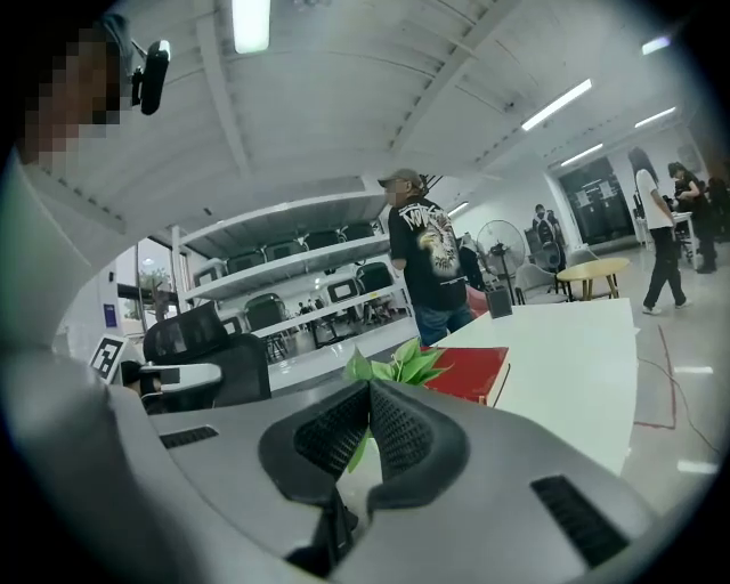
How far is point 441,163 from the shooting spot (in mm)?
2531

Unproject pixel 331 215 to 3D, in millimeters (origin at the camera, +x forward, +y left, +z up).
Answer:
(1540, 354, 737)

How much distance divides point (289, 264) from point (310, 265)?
273mm

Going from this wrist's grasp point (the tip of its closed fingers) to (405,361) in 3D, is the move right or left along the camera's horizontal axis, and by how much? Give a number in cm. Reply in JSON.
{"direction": "right", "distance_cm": 6.4}

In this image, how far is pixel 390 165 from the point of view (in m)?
2.246

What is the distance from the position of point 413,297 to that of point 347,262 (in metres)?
1.051

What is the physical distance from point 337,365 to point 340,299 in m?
0.522

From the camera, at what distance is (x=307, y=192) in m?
2.233

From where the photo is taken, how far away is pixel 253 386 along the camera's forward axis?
17.81 inches

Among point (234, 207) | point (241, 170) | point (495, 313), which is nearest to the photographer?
point (495, 313)

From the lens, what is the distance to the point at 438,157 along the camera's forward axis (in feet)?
8.110

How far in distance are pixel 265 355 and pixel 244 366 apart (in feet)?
0.265

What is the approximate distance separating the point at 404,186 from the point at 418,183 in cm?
10.4

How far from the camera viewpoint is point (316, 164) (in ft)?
6.260

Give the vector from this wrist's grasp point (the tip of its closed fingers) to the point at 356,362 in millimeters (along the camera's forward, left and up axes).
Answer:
(154, 12, -58)

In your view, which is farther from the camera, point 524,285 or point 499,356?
point 524,285

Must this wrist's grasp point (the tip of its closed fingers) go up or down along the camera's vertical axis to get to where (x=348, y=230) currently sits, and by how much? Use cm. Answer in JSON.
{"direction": "up", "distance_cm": 58.5}

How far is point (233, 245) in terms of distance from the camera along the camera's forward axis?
1.333 meters

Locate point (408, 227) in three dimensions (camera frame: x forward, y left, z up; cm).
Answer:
(90.1, -22.3, 35.6)

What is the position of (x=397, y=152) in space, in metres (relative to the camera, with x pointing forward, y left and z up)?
(2.040, -0.414, 1.999)

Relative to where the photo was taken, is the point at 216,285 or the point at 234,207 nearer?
the point at 216,285

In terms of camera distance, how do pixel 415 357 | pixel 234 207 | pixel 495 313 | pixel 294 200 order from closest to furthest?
pixel 415 357, pixel 495 313, pixel 234 207, pixel 294 200

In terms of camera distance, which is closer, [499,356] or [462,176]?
[499,356]

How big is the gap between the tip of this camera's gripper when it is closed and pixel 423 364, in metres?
0.145

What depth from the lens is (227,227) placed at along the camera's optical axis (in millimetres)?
1060

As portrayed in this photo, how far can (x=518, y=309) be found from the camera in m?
0.635

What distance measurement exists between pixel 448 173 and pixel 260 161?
3.087 m
